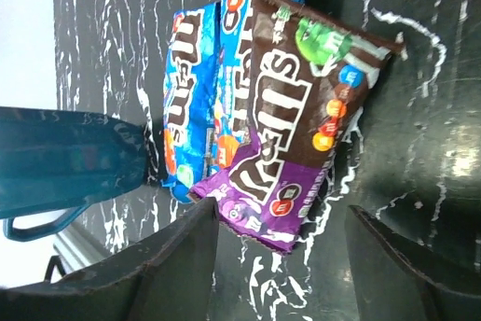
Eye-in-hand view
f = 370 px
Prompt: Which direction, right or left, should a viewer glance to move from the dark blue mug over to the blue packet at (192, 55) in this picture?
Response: right

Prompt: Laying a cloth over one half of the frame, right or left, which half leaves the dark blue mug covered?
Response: left

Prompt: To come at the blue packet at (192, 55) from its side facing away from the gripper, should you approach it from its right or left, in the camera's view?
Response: left

